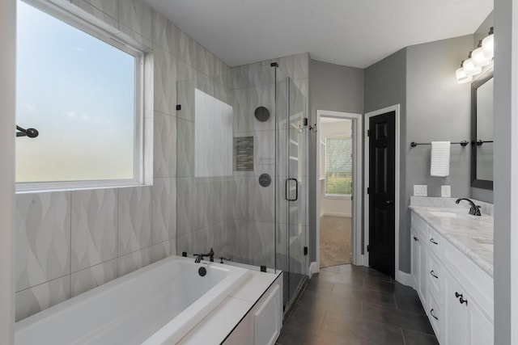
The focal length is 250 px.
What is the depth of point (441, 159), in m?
2.586
